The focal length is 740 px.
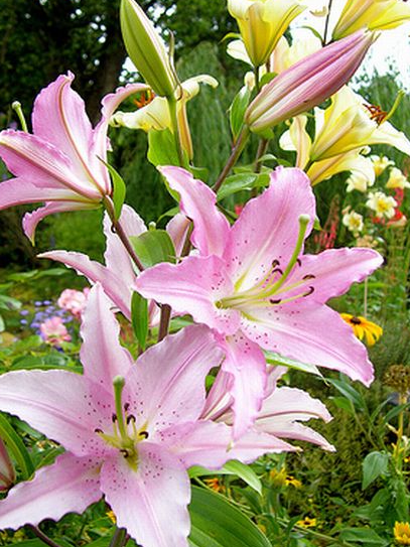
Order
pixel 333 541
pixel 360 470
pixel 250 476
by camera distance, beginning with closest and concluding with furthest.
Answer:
pixel 250 476
pixel 333 541
pixel 360 470

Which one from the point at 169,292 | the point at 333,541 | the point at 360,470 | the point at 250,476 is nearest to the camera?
the point at 169,292

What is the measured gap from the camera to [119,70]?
686 cm

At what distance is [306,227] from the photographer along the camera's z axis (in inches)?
17.7

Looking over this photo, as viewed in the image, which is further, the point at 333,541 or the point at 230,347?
the point at 333,541

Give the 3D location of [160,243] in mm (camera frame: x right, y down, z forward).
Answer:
(-31, -21, 511)

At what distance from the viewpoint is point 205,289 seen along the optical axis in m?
0.45

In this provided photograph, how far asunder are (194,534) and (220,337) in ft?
0.51

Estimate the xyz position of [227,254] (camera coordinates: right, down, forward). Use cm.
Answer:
(1, -1, 47)

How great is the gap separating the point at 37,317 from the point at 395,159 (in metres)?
2.75

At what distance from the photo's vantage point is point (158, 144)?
0.52 m

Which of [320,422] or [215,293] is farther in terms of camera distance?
[320,422]

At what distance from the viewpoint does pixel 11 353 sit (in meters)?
1.17

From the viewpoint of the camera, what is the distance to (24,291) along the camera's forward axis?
4339mm

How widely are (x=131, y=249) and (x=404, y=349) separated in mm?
1832

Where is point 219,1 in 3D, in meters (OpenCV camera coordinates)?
(0.13, -2.57, 6.91)

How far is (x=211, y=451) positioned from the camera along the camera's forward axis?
0.44 meters

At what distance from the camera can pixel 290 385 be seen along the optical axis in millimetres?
2102

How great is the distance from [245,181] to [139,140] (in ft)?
15.6

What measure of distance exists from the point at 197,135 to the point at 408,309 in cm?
172

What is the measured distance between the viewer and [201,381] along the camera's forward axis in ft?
1.48

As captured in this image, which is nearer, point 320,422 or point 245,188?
point 245,188

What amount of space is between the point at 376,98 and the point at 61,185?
4.37 metres
